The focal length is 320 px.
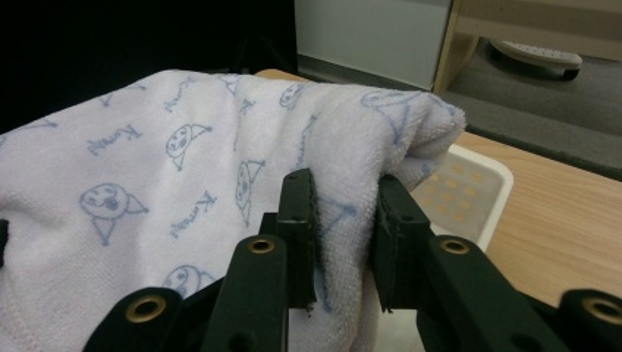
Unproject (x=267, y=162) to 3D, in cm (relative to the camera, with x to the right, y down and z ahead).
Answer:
(-1.7, -0.5, 12.8)

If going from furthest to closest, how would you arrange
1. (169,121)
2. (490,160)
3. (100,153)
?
(490,160) > (169,121) > (100,153)

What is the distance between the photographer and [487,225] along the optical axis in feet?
0.642

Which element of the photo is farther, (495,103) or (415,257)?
(495,103)

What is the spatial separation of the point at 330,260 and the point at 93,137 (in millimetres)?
139

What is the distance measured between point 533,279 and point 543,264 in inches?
0.73

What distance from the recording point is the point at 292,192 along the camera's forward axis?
86mm

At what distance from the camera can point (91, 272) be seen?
0.115 metres

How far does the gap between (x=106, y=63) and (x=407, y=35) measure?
103.6 centimetres

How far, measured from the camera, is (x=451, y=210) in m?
0.270

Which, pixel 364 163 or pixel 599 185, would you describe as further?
pixel 599 185

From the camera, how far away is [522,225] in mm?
287

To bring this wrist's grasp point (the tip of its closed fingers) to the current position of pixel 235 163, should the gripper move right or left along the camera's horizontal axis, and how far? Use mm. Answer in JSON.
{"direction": "left", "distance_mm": 44}

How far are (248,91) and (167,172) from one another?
2.27 inches

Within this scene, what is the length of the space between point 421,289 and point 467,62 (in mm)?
1796

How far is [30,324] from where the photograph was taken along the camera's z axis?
0.100 metres

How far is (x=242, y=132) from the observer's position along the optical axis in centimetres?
15.1

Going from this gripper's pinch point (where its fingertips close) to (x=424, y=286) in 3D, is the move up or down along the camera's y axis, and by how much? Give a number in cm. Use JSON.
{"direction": "down", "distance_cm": 1.9}

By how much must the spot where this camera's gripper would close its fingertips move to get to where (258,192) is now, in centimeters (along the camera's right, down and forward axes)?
(-2.9, 0.0, 1.1)

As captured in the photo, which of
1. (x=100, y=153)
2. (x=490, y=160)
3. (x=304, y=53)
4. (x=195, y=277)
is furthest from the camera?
(x=304, y=53)

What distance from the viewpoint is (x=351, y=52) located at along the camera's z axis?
4.593 ft

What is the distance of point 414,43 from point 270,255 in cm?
135.9

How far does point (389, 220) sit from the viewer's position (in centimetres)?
7.7

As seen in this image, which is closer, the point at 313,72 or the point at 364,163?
the point at 364,163

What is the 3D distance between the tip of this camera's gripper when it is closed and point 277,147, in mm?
31

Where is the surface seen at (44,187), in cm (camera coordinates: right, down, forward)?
(-10.8, 0.5, 12.9)

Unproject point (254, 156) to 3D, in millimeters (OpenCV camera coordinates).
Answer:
(-24, -8, 135)
